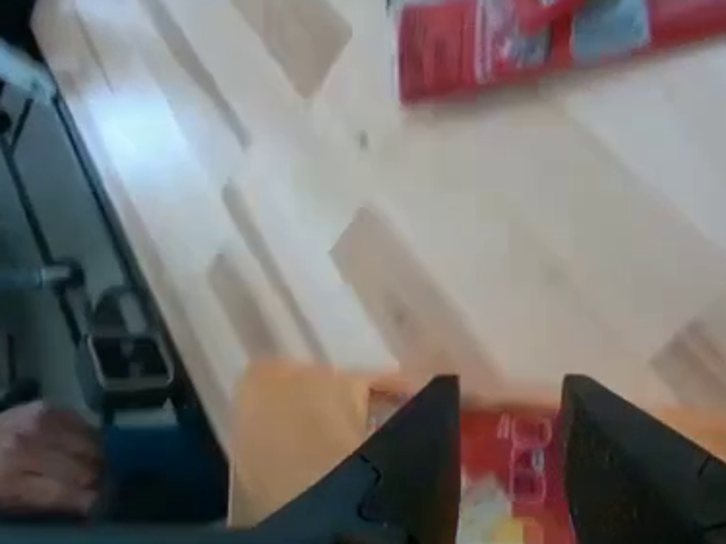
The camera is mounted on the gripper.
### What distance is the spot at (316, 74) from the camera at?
353 millimeters.

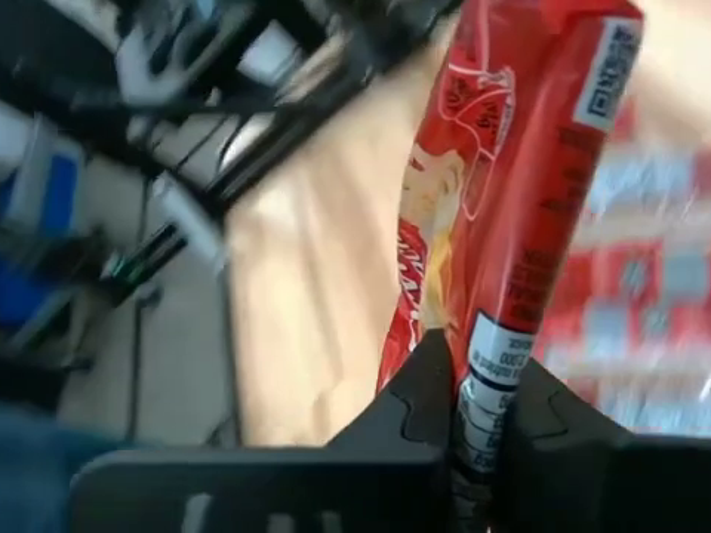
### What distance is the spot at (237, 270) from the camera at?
687 millimeters.

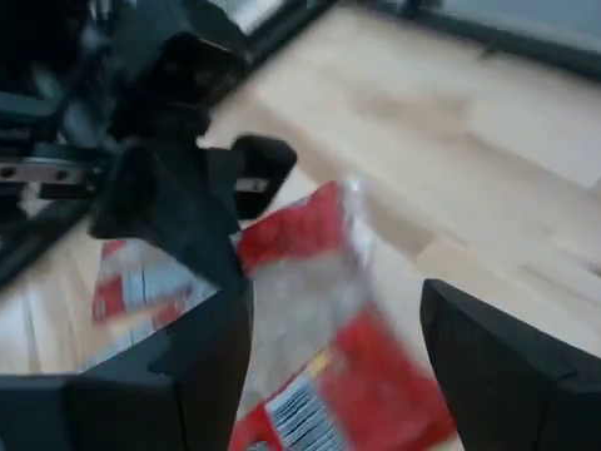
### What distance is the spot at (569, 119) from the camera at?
333 millimeters.

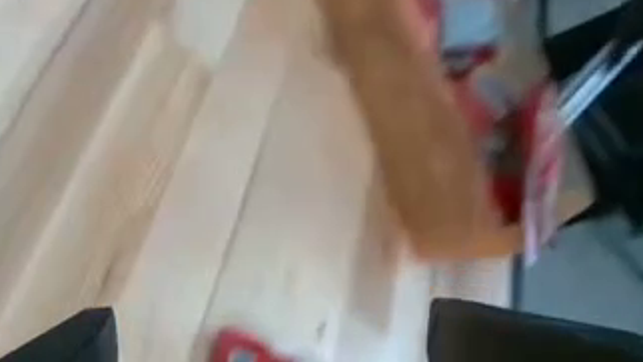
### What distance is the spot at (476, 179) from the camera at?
428 millimeters.

